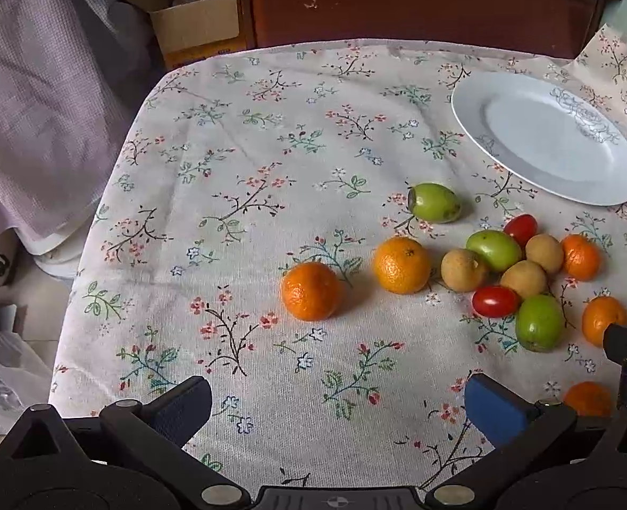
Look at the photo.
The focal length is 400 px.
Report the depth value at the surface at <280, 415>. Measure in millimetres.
Around 192 mm
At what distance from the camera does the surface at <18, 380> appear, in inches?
Around 15.7 in
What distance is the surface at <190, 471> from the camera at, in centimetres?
Around 6.6 cm
